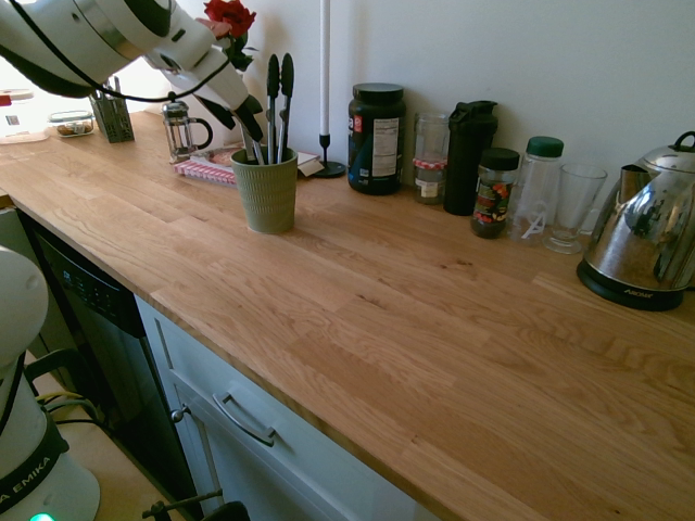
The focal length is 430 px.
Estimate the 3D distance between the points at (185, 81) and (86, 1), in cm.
22.5
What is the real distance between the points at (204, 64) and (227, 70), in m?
0.03
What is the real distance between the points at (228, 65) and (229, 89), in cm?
3.0
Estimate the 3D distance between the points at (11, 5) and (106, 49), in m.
0.11
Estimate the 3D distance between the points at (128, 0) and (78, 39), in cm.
7.0
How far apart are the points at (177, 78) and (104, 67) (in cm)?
19.5
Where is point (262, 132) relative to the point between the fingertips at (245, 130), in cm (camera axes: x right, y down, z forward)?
3.5, 1.3, -2.9
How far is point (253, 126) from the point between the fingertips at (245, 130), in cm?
5.8
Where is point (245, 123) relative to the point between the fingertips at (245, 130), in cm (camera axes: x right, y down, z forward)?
1.6, 0.8, -6.7
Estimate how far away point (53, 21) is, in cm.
45.7
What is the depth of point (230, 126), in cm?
77.5
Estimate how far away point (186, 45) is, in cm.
55.5
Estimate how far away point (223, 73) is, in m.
0.58
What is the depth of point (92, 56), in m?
0.48
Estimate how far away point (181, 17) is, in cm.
57.0
